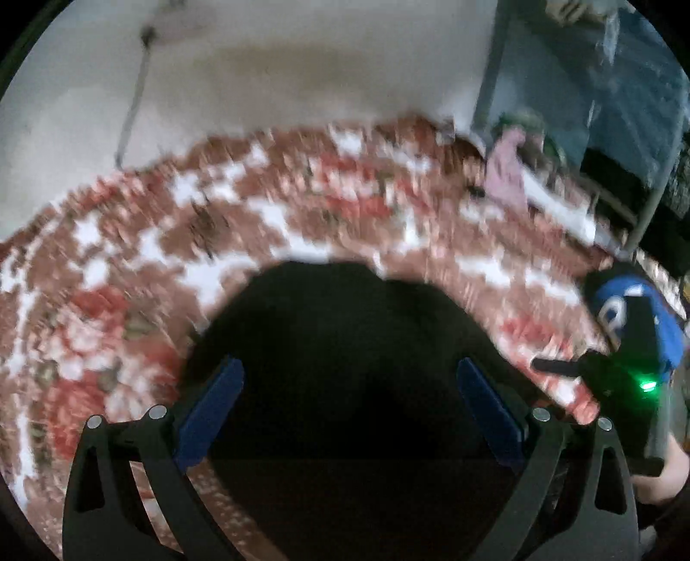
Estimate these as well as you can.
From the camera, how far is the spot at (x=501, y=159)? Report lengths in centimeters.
77.9 centimeters or so.
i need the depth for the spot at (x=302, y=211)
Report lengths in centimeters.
Roughly 49.6 centimeters from the viewpoint.
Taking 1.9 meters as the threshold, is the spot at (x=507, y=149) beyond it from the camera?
Nope
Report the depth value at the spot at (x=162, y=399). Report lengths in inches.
That's 8.6 inches.
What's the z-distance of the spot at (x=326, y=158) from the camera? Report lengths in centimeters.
It's 63.5 centimeters away.
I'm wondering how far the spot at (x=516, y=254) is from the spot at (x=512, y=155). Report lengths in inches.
Around 21.4 inches.
